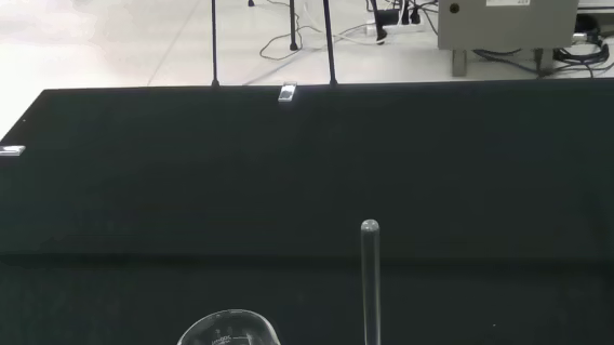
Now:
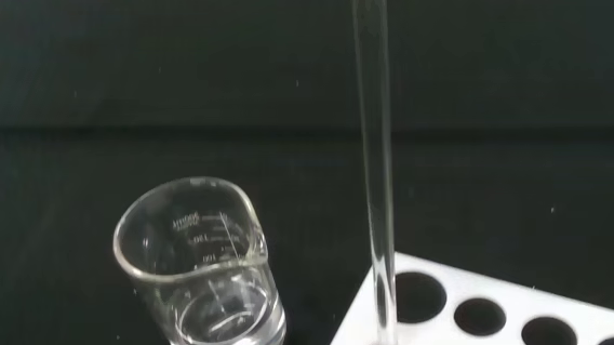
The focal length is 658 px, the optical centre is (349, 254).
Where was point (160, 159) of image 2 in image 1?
[185, 282]
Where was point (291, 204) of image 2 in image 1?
[292, 320]
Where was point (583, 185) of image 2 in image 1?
[517, 306]
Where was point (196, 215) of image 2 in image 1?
[229, 336]
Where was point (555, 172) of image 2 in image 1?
[496, 295]
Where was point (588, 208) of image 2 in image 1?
[521, 324]
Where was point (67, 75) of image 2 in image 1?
[103, 209]
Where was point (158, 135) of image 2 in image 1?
[182, 262]
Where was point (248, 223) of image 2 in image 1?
[270, 343]
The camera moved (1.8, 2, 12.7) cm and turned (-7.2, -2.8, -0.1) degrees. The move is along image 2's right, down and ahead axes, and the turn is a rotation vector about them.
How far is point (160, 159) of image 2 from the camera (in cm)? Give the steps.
Same point in image 1: (185, 282)
Lens distortion: small
Without the rotation = (185, 282) rotated by (7.2, 2.8, 0.1) degrees = (218, 199)
Parallax in x = 218 - 160 = 58 px
Pixels from centre = 218 - 349 = -131 px
Depth = (focal length * move right - pixels from centre * move ahead) / parallax = (658 * 1.8 - (-131) * 12.7) / 58 = (1184.4 - (-1663.7)) / 58 = 2848.1 / 58 = 49.1 cm
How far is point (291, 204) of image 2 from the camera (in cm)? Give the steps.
Same point in image 1: (292, 320)
Lens distortion: small
Without the rotation = (292, 320) rotated by (7.2, 2.8, 0.1) degrees = (324, 237)
Parallax in x = 324 - 291 = 33 px
Pixels from centre = 324 - 349 = -25 px
Depth = (focal length * move right - pixels from centre * move ahead) / parallax = (658 * 1.8 - (-25) * 12.7) / 33 = (1184.4 - (-317.5)) / 33 = 1501.9 / 33 = 45.5 cm
